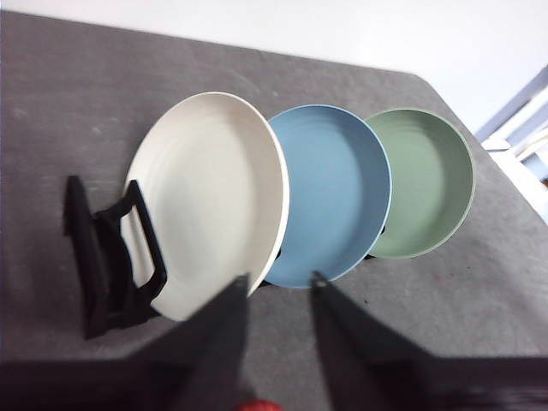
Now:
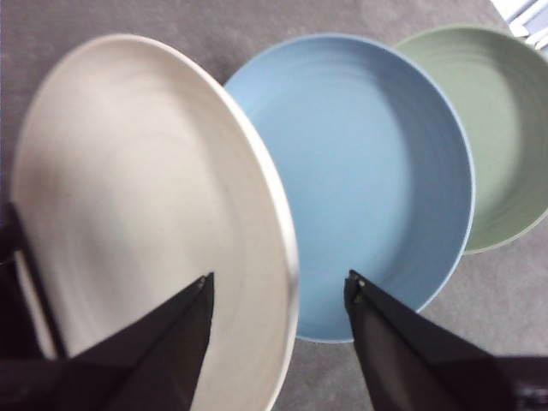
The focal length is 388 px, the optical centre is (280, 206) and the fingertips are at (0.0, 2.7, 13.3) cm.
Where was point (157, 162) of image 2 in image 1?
[216, 163]
